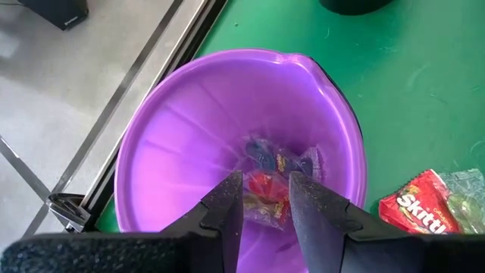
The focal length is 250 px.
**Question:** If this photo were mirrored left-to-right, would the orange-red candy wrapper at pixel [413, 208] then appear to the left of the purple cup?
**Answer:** yes

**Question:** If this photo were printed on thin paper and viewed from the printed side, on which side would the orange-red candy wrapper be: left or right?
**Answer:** right

